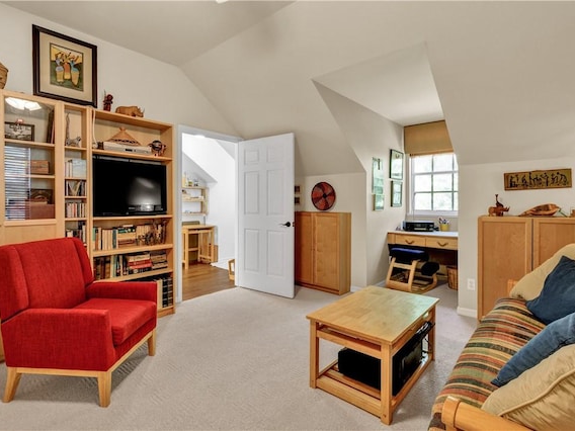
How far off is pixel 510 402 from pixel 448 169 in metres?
4.46

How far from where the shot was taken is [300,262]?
4.42 metres

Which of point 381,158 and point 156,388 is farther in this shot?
point 381,158

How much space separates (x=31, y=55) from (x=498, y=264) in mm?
4508

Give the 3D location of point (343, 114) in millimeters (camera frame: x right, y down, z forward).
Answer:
(638, -1156, 3616)

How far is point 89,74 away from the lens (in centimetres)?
288

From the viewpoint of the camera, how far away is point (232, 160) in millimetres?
5804

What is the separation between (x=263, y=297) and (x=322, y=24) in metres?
2.91

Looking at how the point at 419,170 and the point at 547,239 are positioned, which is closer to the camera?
the point at 547,239

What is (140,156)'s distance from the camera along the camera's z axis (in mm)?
3046

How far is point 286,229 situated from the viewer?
383 centimetres

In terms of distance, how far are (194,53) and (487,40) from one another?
2.62 m

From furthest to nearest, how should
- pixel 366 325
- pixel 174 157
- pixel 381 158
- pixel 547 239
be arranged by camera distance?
pixel 381 158 > pixel 174 157 > pixel 547 239 > pixel 366 325

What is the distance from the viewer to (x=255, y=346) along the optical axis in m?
2.49

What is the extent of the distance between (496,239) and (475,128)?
104 cm

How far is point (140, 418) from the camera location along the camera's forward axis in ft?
5.35

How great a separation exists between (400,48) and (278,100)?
4.64 ft

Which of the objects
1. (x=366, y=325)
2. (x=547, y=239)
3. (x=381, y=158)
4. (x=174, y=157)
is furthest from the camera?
(x=381, y=158)

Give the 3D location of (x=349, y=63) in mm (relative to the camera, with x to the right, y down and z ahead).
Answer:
(553, -1366, 2828)

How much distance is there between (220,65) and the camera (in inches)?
131

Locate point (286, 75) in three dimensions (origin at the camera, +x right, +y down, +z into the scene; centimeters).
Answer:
(-1, -143, 318)

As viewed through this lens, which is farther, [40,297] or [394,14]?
[394,14]

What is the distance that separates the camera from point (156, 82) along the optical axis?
339cm
